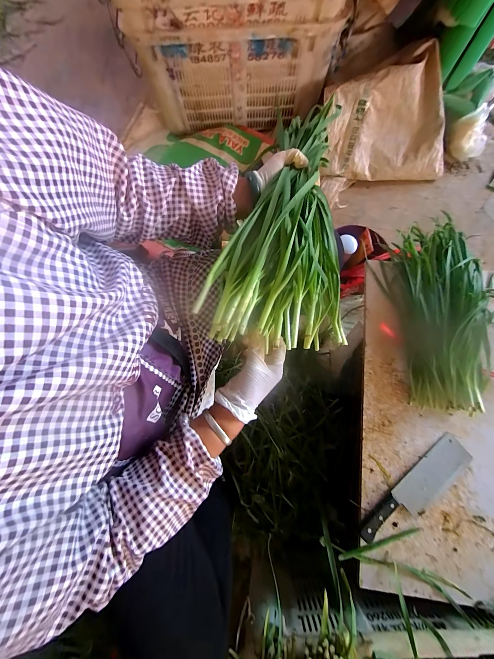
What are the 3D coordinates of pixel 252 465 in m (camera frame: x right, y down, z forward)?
(0.014, 0.344, 0.658)

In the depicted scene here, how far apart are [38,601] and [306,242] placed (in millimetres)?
447

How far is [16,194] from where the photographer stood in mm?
172

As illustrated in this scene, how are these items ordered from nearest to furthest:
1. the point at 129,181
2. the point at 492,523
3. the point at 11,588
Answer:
the point at 11,588 < the point at 129,181 < the point at 492,523

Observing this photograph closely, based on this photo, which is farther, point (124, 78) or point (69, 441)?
point (124, 78)

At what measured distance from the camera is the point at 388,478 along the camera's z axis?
51.6 centimetres

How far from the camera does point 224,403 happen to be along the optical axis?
1.187 feet

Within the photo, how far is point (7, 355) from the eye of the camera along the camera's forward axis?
14.9 centimetres

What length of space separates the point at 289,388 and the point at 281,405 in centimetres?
8.2

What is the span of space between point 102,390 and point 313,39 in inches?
44.33

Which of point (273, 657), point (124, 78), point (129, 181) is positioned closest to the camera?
point (129, 181)

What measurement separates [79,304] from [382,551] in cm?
64.3

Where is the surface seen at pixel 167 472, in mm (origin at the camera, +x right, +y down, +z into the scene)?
(-101, 181, 329)

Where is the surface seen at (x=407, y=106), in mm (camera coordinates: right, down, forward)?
(577, -803, 932)

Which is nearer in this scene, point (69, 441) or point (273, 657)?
point (69, 441)

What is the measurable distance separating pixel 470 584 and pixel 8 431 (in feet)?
2.445

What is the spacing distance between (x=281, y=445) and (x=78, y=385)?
0.552m

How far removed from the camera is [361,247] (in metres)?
0.790

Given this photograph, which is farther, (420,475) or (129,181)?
(420,475)

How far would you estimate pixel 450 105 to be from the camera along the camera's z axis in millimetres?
1032

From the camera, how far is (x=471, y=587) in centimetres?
46.5

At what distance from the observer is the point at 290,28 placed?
2.498 ft

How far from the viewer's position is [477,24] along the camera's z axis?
0.775 metres
